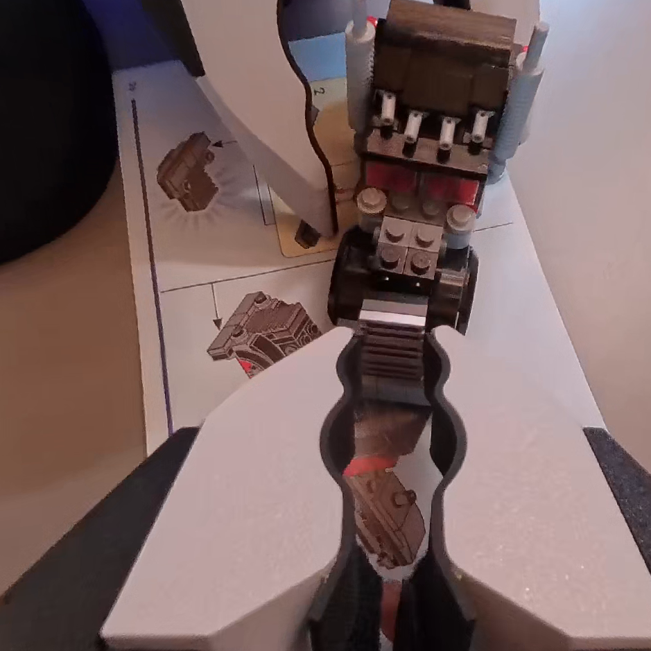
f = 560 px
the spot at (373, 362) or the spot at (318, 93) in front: spot at (373, 362)
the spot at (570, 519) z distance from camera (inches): 2.9
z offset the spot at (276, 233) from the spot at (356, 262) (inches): 1.4
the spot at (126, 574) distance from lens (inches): 2.8
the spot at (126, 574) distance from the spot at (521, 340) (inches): 5.0
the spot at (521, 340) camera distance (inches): 6.5
